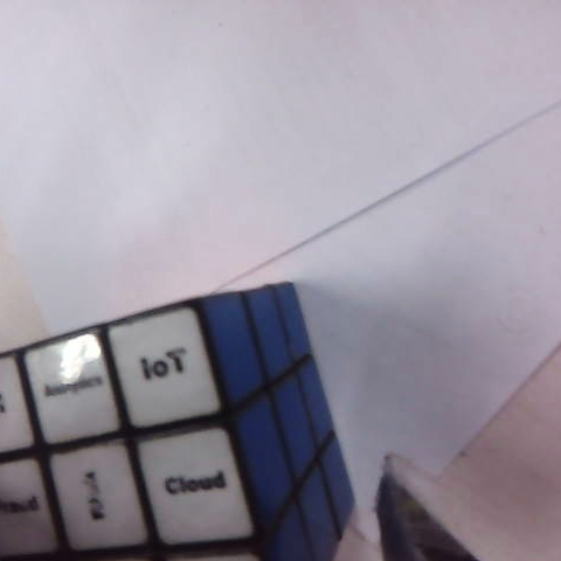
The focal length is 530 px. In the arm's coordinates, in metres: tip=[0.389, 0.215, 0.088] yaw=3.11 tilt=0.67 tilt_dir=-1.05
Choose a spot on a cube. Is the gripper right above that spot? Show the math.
Cube: at (152, 449)
Where the gripper would land: (166, 485)
Gap right in the picture ≈ 0.002 m
Gap up in the picture ≈ 0.010 m
Picture right, in the arm's axes = (cos(yaw), sin(yaw)) = (cos(3.11), sin(3.11)) = (-1.000, 0.032)
Picture up, in the arm's axes = (-sin(yaw), cos(yaw)) = (-0.032, -1.000)
Move = gap right × picture right + gap up × picture up = 0.002 × (-1.000, 0.032) + 0.010 × (-0.032, -1.000) = (-0.002, -0.010) m
New position = tip + move = (0.389, 0.215) + (-0.002, -0.010) = (0.387, 0.205) m
Distance to move = √((-0.002)² + (-0.010)²) = 0.010 m
Lined up (within 0.02 m)? 0.010 < 0.02, so yes
